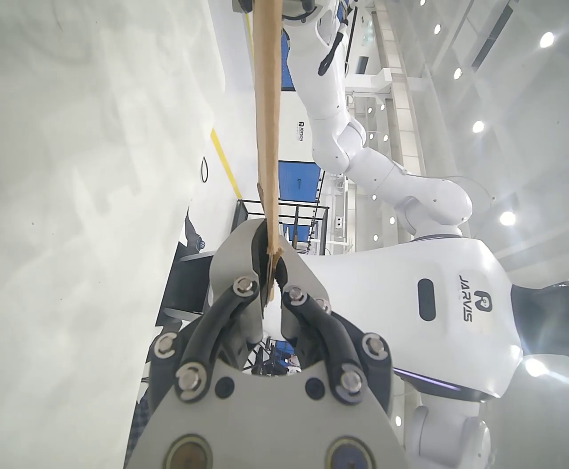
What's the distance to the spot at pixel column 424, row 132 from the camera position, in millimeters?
4418 millimeters
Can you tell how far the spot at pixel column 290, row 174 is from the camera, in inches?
153.1 inches
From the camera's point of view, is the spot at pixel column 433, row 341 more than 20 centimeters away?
Yes
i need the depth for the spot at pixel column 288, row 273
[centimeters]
10.1 centimeters
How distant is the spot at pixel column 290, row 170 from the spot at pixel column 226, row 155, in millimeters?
1937 millimeters
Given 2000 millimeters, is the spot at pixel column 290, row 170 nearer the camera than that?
No
